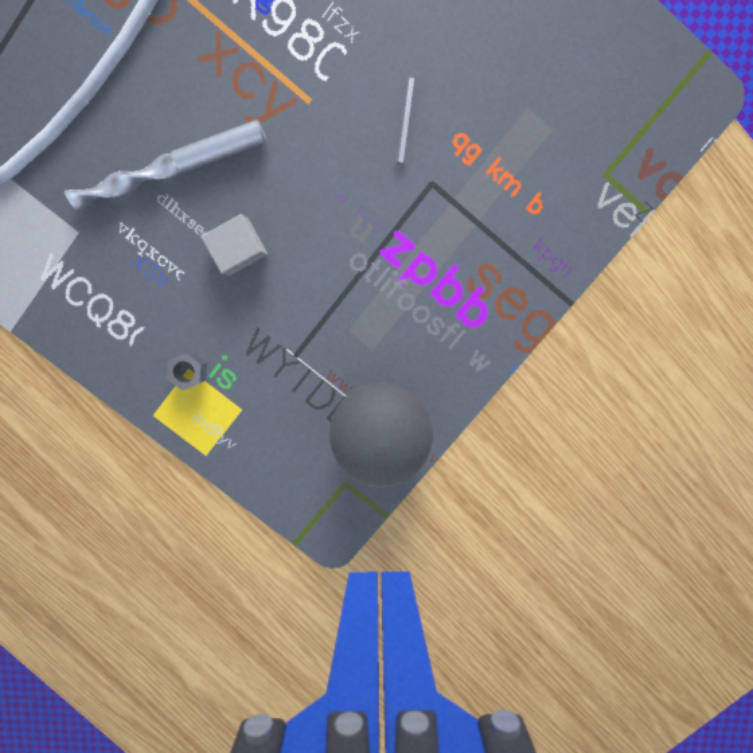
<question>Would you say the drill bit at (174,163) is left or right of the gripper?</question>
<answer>Left.</answer>
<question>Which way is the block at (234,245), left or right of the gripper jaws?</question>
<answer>Left.</answer>
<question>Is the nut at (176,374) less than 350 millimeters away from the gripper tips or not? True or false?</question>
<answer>True.</answer>
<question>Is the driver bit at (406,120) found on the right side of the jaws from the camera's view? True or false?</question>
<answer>True.</answer>
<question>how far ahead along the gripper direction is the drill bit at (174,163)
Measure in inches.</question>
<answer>5.7 inches.</answer>
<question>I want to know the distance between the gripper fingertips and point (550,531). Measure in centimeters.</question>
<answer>20.3 centimeters.</answer>
